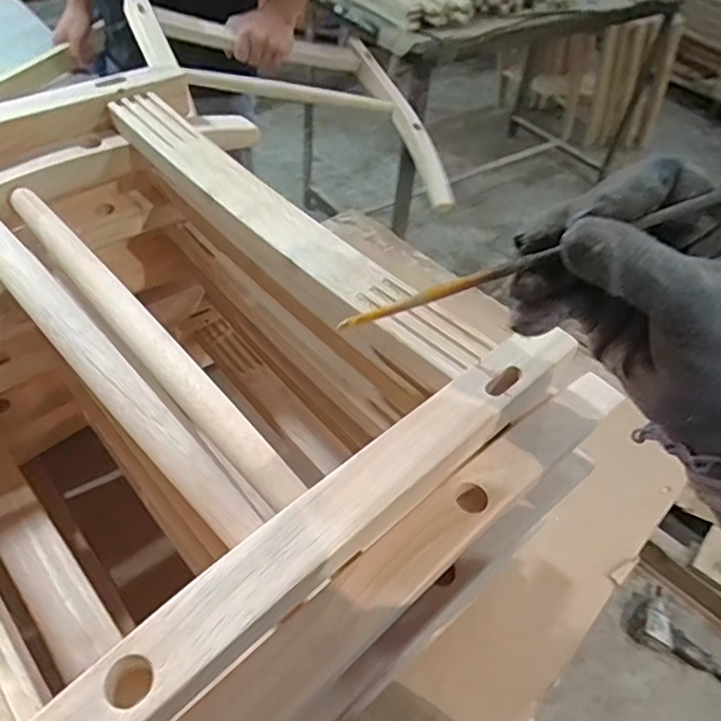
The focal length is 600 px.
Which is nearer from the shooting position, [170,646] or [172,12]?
[170,646]

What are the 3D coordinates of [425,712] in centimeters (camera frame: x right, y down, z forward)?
(6.2, 33.6, 57.8)

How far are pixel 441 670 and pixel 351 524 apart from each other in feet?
1.36

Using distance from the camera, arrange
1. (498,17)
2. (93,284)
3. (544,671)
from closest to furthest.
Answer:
(93,284)
(544,671)
(498,17)

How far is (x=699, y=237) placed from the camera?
0.23m

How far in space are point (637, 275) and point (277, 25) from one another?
3.477 feet

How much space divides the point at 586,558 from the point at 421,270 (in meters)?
0.56

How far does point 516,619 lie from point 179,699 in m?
0.50

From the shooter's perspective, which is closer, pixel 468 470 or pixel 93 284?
pixel 468 470

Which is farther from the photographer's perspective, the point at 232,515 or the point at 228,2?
the point at 228,2

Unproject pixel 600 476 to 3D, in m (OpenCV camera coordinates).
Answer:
(0.271, 0.131, 0.682)

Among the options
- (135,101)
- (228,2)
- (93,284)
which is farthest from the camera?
(228,2)

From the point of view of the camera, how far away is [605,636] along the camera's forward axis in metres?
1.38

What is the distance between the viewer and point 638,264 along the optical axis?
0.699ft

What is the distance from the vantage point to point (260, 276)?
504 millimetres

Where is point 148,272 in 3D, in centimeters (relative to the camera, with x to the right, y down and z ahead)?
(-21.6, -8.9, 61.4)

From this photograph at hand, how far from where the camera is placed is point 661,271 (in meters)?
0.21

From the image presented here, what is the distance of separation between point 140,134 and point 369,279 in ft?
0.81

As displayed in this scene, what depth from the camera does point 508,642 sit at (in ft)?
2.08

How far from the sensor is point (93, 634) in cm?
46.6

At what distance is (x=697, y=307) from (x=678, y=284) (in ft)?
0.04

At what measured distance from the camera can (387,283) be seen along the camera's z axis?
40.5 cm

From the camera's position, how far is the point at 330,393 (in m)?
0.51
